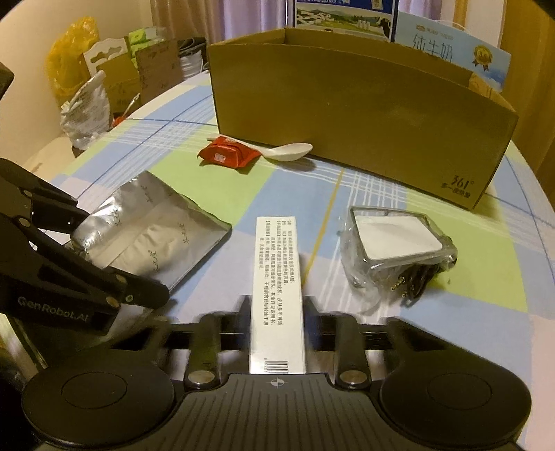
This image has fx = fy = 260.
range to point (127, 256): 6 inches
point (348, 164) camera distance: 11 inches
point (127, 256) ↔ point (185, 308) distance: 2 inches
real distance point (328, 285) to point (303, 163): 6 inches
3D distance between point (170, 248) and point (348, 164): 8 inches
